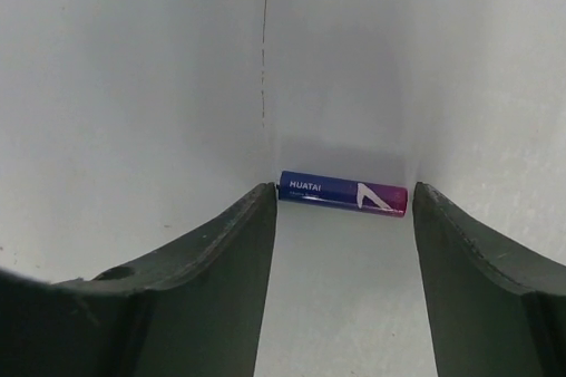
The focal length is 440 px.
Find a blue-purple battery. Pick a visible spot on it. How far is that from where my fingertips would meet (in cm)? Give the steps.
Where the fingertips would meet: at (343, 194), depth ≈ 14.9 cm
Blue-purple battery: at (335, 192), depth ≈ 14.8 cm
Ahead = object depth − fingertip depth = 14.8 − 14.9 = -0.1 cm
Right of the fingertips ≈ -0.2 cm
Down from the fingertips ≈ -0.1 cm
Straight-line distance = √(ahead² + right² + down²) = √((-0.1)² + (-0.2)² + (-0.1)²) = 0.2 cm
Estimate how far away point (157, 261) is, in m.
0.083
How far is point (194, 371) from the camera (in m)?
0.074
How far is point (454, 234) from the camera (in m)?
0.098
